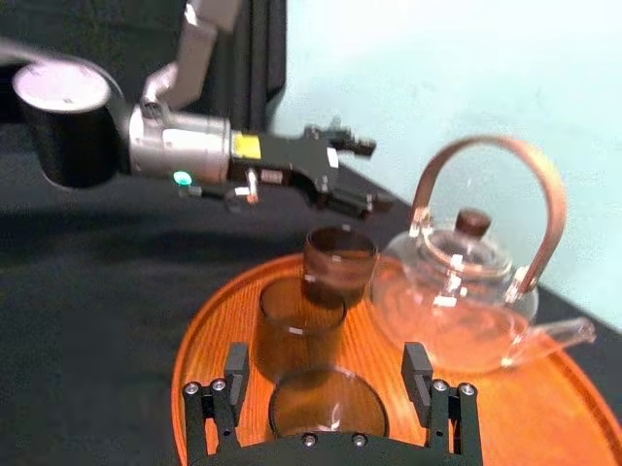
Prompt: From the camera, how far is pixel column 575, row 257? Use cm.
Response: 46.1

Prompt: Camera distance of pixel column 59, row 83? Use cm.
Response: 26.9

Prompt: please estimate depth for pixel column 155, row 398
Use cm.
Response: 26.7

